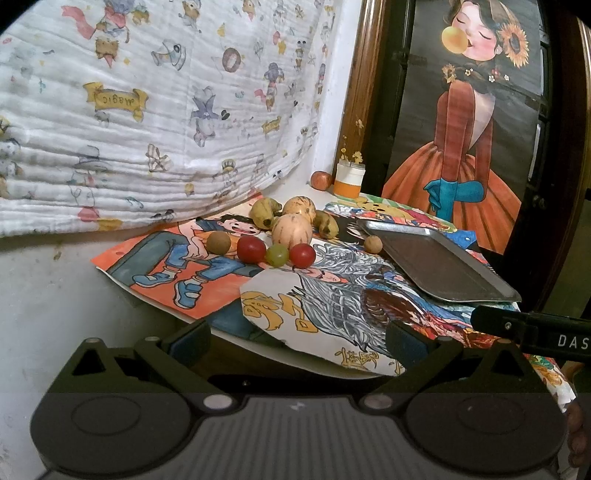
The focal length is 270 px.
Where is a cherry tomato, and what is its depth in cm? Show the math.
Pixel: (302, 255)
Opposite edges: (289, 256), (315, 256)
Apparent span = 315 − 289 = 26 px
True span ≈ 3.0 cm
Depth = focal length × true span ÷ apparent span = 270 × 3.0 ÷ 26 = 31.2 cm
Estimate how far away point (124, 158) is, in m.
0.205
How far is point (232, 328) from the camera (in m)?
0.194
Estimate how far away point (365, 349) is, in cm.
18.3
